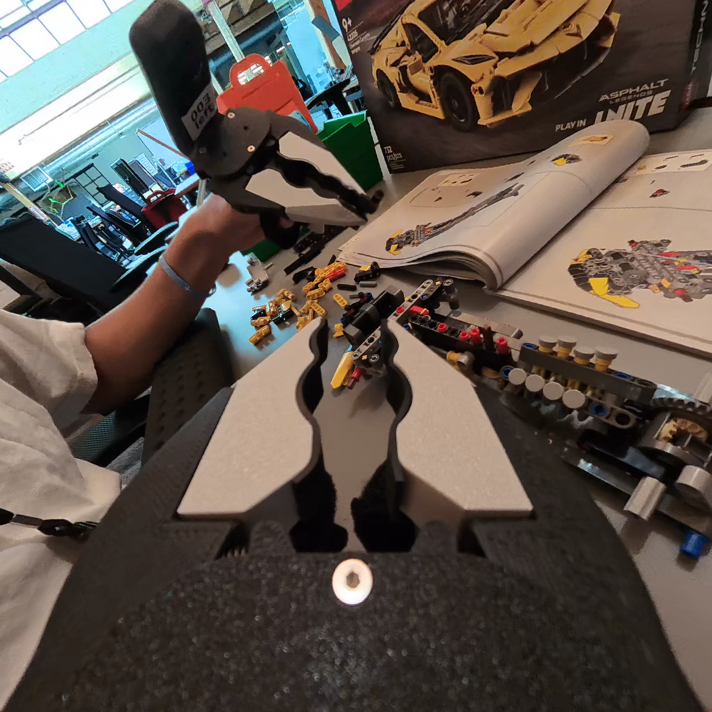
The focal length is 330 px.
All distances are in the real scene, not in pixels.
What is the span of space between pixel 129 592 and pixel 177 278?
0.385m

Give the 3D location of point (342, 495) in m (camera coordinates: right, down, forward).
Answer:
(-0.008, 0.084, 0.197)

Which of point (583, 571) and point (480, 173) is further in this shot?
point (480, 173)

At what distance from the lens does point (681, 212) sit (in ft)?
0.718

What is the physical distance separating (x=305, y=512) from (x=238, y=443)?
0.022 metres

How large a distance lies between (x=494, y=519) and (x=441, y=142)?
1.736ft

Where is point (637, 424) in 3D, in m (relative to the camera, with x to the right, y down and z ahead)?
(0.118, 0.029, 0.136)

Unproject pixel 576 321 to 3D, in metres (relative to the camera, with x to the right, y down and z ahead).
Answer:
(0.139, -0.022, 0.206)

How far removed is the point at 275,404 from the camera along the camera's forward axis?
8.8cm

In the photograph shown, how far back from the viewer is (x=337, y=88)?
1.408m

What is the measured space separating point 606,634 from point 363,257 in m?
0.388

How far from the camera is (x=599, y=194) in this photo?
0.891ft

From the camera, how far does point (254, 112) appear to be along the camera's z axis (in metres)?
0.280

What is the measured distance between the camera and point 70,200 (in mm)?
4992

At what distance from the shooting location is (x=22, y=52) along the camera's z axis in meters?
4.288

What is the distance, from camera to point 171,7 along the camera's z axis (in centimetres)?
20.0

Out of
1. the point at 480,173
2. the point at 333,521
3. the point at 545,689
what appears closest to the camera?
the point at 545,689

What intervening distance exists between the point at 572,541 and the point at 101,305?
4.810 ft

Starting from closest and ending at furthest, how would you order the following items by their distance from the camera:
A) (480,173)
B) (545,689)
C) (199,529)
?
(545,689)
(199,529)
(480,173)

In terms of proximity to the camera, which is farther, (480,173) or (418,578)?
(480,173)

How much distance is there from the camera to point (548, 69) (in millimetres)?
323

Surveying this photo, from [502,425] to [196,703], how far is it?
0.074 metres

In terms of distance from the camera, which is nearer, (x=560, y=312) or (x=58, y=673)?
(x=58, y=673)
